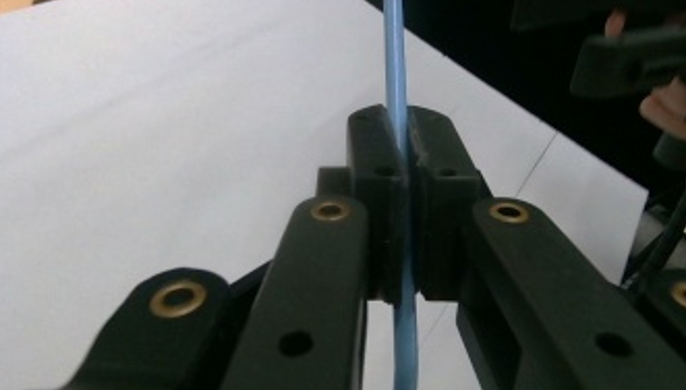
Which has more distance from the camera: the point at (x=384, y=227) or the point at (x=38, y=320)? The point at (x=38, y=320) lies farther out.
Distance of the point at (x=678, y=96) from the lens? Roughly 21.6 centimetres.
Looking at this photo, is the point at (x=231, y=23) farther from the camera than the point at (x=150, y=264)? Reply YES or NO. YES
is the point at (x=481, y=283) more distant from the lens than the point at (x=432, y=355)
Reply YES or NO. NO
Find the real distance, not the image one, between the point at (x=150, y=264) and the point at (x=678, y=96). About 29.9 centimetres apart.
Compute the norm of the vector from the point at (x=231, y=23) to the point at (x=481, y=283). approx 39.8 centimetres
